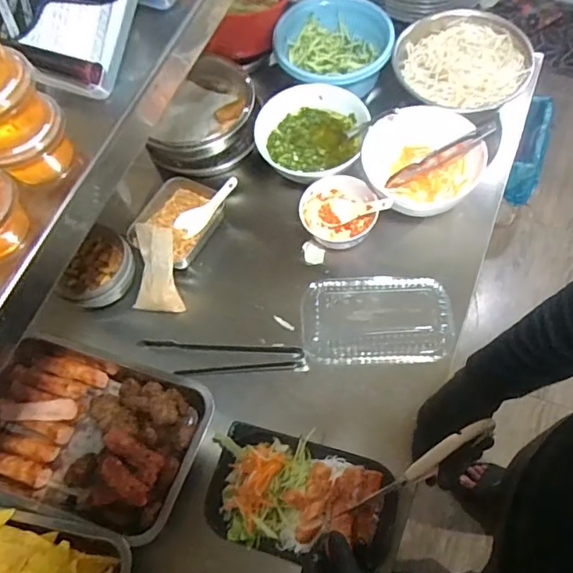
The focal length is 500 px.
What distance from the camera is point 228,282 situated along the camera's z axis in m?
0.789

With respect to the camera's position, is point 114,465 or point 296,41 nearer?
point 114,465

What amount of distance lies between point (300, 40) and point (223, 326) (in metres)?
0.526

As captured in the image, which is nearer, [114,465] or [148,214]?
[114,465]

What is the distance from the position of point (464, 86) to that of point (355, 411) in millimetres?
549

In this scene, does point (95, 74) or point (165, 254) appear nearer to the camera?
point (95, 74)

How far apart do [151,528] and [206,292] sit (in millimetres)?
352

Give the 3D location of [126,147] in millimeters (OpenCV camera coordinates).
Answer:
(-222, -192, 794)

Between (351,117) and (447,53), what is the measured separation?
20.2 centimetres

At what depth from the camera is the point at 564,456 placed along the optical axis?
1.236ft

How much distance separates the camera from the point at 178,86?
0.855m

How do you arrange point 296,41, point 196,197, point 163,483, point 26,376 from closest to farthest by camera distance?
1. point 163,483
2. point 26,376
3. point 196,197
4. point 296,41

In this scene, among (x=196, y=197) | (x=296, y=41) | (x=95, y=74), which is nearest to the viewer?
(x=95, y=74)

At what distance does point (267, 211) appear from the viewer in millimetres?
897

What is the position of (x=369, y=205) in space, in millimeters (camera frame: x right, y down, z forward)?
(125, -113, 738)

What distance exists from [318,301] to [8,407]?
1.385 ft

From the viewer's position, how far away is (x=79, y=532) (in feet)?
1.969

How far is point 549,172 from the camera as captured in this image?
1812 mm

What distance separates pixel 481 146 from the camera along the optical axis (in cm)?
73.3

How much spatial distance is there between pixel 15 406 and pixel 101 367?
4.36 inches

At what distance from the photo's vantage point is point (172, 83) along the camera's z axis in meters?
0.852

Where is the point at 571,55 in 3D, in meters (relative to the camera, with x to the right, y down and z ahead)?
(1.167, -0.927, 2.036)

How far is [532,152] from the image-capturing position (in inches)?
58.47
